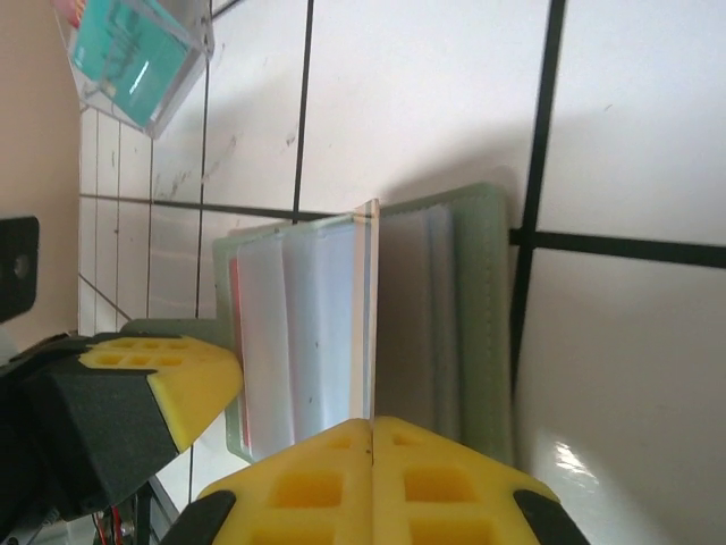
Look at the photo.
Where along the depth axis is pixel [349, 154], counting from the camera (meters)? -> 0.150 m
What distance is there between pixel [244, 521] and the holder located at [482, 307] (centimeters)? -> 7.2 cm
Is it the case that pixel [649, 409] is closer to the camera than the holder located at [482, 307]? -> yes
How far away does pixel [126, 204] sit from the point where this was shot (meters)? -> 0.378 m
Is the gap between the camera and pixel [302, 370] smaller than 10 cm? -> no
